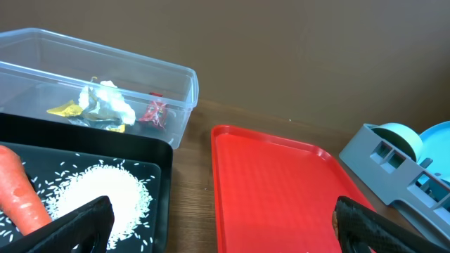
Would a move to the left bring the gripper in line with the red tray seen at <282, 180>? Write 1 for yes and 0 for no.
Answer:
0
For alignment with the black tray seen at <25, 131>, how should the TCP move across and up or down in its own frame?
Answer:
left: 26.4 cm; down: 6.4 cm
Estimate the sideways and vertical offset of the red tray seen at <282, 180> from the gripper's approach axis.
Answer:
right: 10.5 cm; down: 19.9 cm
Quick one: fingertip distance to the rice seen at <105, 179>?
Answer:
about 25.7 cm
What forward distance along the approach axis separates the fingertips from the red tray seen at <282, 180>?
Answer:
about 26.2 cm
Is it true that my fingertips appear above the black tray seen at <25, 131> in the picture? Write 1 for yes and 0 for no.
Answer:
0
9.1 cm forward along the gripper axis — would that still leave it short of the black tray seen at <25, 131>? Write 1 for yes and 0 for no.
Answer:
1
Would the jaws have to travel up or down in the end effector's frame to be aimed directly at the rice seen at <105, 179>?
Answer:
down
